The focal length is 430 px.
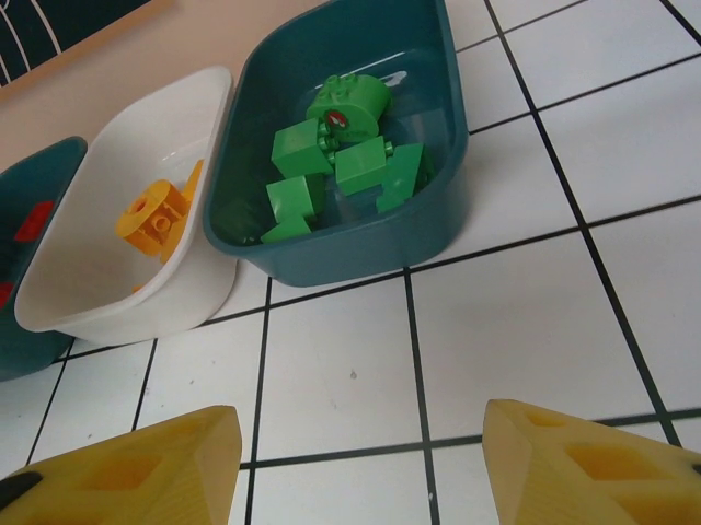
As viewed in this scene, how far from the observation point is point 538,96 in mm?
293

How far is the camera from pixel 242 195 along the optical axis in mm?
297

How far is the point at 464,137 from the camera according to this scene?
21.0 cm

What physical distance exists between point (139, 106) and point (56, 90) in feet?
0.524

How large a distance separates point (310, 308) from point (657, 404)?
7.34 inches

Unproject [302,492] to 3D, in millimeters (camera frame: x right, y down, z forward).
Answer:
(-24, 116, 220)

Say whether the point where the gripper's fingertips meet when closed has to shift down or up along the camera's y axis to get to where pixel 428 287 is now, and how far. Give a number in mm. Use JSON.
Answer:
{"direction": "up", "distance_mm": 23}

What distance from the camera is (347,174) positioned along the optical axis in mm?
304

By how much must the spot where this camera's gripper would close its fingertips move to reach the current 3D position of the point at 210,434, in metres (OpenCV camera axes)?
(-0.027, -0.004, -0.016)

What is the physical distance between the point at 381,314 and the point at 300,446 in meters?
0.086

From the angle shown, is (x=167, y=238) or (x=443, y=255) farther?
(x=167, y=238)

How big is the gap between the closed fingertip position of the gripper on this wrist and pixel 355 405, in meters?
0.146

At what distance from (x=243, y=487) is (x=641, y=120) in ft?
1.011

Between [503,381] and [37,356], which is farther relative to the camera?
[37,356]

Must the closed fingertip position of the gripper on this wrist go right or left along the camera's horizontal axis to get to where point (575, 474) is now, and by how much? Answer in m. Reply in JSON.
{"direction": "right", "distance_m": 0.030}

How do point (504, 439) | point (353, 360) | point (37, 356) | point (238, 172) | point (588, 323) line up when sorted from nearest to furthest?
point (504, 439) → point (588, 323) → point (353, 360) → point (238, 172) → point (37, 356)

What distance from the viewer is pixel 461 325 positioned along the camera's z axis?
0.231 m

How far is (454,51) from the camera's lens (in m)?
0.247

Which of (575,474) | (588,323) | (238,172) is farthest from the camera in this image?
(238,172)

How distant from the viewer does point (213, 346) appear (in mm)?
298

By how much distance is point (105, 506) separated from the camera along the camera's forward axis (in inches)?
2.24

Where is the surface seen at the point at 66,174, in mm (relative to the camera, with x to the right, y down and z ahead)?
(-305, -100, 460)

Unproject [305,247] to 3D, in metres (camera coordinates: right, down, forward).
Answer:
(-0.023, -0.010, 0.225)

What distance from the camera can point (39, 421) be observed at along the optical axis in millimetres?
333

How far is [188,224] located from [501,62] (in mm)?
256

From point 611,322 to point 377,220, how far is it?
0.120 metres

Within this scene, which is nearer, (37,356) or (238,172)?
(238,172)
